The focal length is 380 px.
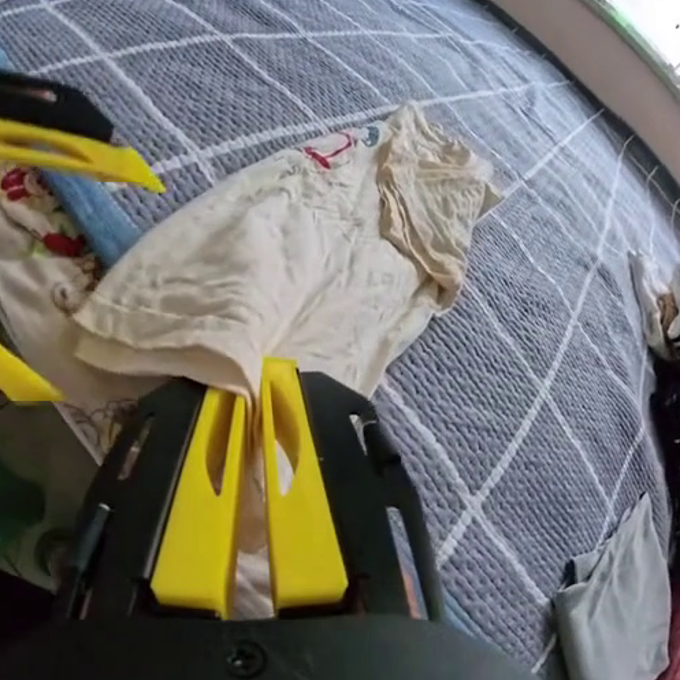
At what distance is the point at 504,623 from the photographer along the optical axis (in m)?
0.265

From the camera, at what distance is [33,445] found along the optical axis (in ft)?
1.768

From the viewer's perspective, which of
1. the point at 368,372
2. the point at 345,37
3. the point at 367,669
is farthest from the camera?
the point at 345,37

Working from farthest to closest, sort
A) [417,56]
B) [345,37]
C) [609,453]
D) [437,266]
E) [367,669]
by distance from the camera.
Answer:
[417,56] → [345,37] → [609,453] → [437,266] → [367,669]

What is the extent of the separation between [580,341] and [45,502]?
0.893 meters

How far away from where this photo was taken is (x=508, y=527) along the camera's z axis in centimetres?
30.7

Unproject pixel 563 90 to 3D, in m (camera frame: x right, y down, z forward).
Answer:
(0.897, -0.954, 1.205)

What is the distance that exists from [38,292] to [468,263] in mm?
400

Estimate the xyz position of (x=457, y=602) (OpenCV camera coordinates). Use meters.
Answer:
(0.100, 0.201, 0.254)

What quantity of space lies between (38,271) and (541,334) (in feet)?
1.617

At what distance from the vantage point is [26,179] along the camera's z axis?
22.0 centimetres

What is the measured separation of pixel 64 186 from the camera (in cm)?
22.5

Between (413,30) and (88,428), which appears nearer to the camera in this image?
(88,428)

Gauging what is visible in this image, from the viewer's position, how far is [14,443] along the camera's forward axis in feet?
1.705

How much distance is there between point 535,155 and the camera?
687 mm

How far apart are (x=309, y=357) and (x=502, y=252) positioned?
0.323m

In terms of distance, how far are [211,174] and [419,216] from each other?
20.4 centimetres

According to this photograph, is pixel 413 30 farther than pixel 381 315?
Yes

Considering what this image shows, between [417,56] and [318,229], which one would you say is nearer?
[318,229]

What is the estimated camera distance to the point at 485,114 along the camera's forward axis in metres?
0.658

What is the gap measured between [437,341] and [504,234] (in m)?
0.235

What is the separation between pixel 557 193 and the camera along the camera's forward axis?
64.4 cm

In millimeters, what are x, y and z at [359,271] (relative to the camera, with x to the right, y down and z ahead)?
(17, -56, 317)
